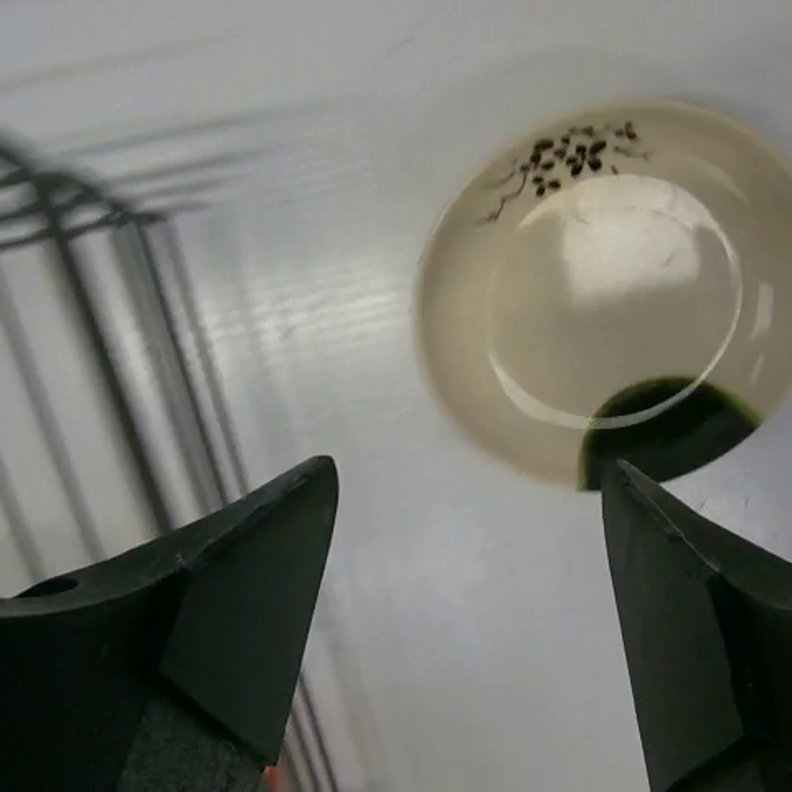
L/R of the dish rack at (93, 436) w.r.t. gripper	left
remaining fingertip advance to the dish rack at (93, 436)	0.084 m
